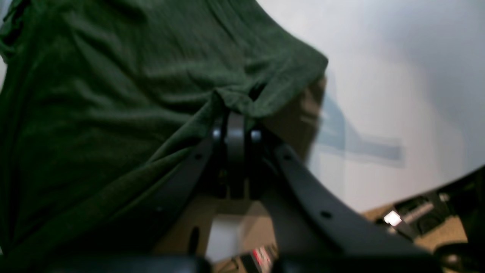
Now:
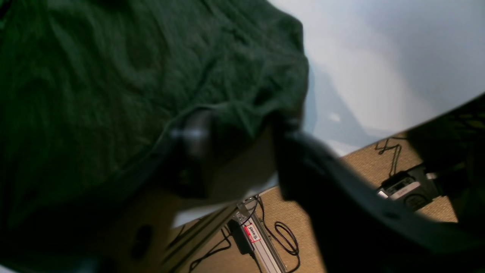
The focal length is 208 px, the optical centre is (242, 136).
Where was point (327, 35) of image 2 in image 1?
[352, 89]
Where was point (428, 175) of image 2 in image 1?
[440, 195]
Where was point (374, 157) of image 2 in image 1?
hidden
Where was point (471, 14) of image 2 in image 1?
out of view
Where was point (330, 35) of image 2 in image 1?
[356, 89]
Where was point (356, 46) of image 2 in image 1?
[383, 101]
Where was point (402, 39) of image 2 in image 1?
[430, 96]
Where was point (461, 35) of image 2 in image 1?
out of view
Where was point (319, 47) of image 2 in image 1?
[345, 100]
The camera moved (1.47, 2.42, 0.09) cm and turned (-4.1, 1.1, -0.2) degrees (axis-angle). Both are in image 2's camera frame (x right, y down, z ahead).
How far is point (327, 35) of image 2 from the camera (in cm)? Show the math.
Same point in image 1: (352, 89)
Lens distortion: small
Corrected for the turn = (352, 89) rotated by (4.1, -1.1, 0.2) degrees = (349, 74)
Disparity in y = 74 - 35 = 39 px
Pixels from centre = 74 - 136 = -62 px
Depth = (focal length × move down - pixels from centre × move ahead) / disparity = (208 × 2.42 - (-62) × 0.09) / 39 = (503.36 - (-5.58)) / 39 = 508.94 / 39 = 13.0 cm
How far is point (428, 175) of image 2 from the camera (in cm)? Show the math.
Same point in image 1: (440, 195)
Lens distortion: small
Corrected for the turn = (440, 195) rotated by (4.1, -1.1, 0.2) degrees = (429, 179)
Disparity in y = 179 - 175 = 4 px, too small to triangulate
Estimated depth ≈ 66.1 cm
